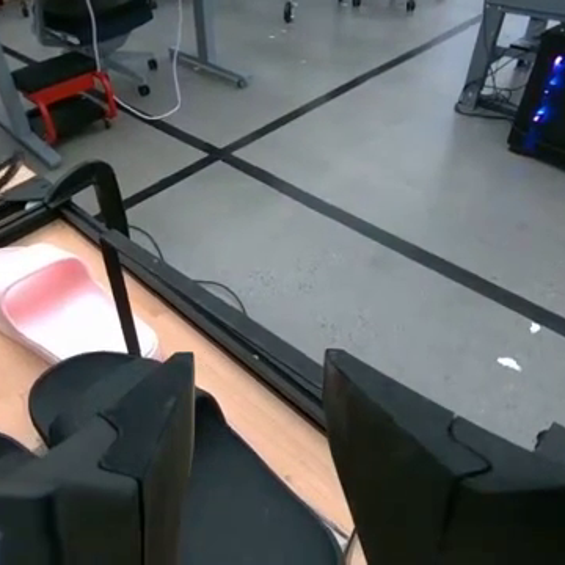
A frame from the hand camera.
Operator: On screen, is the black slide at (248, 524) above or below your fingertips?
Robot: The black slide at (248, 524) appears below the fingertips in the camera image.
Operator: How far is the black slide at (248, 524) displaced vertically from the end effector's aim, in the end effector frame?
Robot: You need 17.7 cm down.
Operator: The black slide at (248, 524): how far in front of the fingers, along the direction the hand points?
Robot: Looks like 13.0 cm.
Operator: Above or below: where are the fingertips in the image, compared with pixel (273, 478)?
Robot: The fingertips appear above pixel (273, 478) in the image.
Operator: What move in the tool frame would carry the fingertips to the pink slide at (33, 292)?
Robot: You'd move 17.8 cm left, 12.1 cm down and 35.6 cm forward.
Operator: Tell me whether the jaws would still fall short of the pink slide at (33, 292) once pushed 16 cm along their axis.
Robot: Yes.
